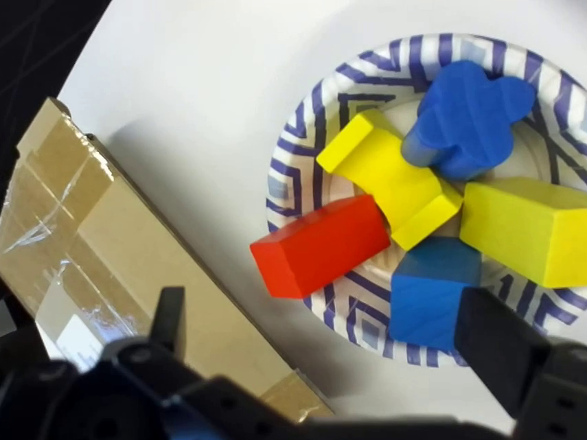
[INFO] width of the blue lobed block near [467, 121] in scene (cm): 4
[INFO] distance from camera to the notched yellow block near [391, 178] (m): 0.23
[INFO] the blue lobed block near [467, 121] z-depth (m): 0.19
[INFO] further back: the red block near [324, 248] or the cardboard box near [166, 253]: cardboard box
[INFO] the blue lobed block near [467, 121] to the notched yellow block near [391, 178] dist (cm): 4
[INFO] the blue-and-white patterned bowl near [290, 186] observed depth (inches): 10
